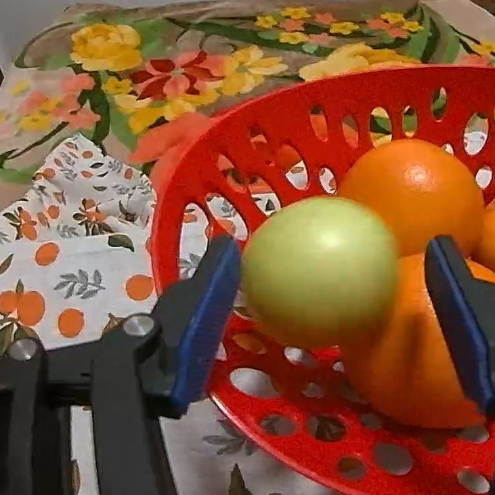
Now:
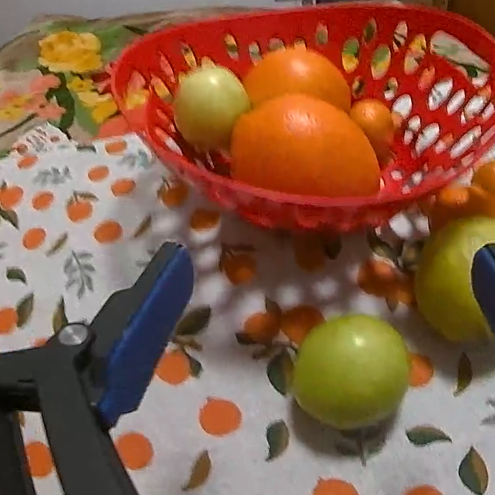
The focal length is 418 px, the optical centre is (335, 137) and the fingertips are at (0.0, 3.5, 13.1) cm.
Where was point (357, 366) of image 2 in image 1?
out of view
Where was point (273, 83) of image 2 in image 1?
[384, 194]
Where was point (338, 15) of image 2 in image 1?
[461, 78]
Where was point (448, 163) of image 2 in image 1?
out of view
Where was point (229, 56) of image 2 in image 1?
[317, 138]
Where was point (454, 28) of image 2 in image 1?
out of view
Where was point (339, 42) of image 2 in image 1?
[462, 117]
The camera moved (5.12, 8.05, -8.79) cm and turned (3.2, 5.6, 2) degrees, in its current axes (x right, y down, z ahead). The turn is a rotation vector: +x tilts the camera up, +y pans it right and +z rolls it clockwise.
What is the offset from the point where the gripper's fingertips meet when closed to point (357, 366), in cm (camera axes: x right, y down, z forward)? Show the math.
Same point in image 1: out of view, so can't triangulate
Depth ≈ 14.7 cm
Right of the camera ≈ 0.9 cm
Down from the camera ≈ 9.1 cm
Offset = (right, down, depth) − fingertips = (0.9, 9.1, 14.7) − (0.0, 3.5, 13.1) = (0.9, 5.6, 1.6) cm
Would closing now pinch that exact spot? no
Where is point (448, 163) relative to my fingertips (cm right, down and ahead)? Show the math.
Same point in image 1: out of view, so can't triangulate
Depth ≈ 25.5 cm
Right of the camera ≈ 7.1 cm
Down from the camera ≈ 1.7 cm
Offset = (right, down, depth) − fingertips = (7.1, 1.7, 25.5) − (0.0, 3.5, 13.1) = (7.1, -1.8, 12.4) cm
Would closing now pinch that exact spot? no
